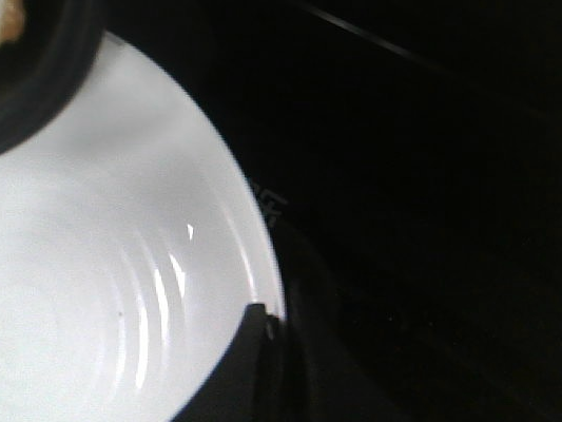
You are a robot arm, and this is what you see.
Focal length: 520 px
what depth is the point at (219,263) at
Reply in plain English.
The scene depth at the point at (219,263) is 0.119 m.
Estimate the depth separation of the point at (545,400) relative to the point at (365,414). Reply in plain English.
The point at (545,400) is more remote from the camera than the point at (365,414) by 0.138 m.
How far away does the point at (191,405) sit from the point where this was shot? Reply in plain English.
The z-distance from the camera to the point at (191,405) is 0.076 m.
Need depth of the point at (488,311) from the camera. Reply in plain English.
The estimated depth of the point at (488,311) from the camera is 0.219 m.
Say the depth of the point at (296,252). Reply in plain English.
Seen from the camera, the point at (296,252) lies at a depth of 0.232 m.
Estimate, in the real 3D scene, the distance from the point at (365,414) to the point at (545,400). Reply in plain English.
Between the point at (365,414) and the point at (545,400), the distance is 0.172 m.
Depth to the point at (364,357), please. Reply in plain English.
The point at (364,357) appears at a camera distance of 0.222 m.
